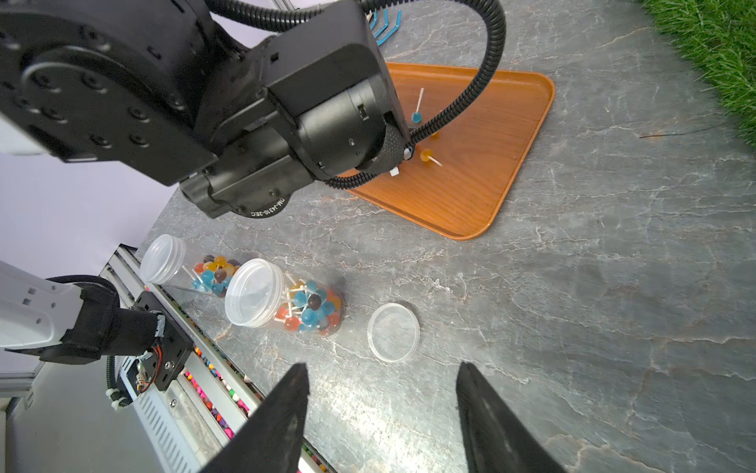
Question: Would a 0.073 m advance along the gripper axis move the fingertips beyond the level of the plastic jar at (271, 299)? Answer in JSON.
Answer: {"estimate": false}

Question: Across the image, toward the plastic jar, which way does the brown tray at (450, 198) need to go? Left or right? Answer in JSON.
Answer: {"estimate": "left"}

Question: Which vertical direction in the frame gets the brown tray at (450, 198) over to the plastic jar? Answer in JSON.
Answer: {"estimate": "down"}

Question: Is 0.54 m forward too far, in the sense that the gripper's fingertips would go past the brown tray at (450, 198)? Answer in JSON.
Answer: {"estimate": true}

